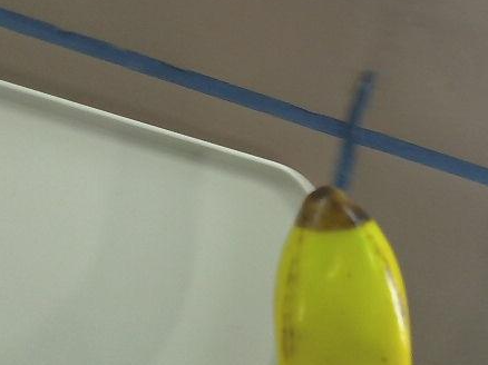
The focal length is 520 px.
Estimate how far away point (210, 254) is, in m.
0.284
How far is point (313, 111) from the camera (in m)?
0.306
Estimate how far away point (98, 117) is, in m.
0.278
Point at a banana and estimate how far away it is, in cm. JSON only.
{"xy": [341, 319], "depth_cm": 13.9}
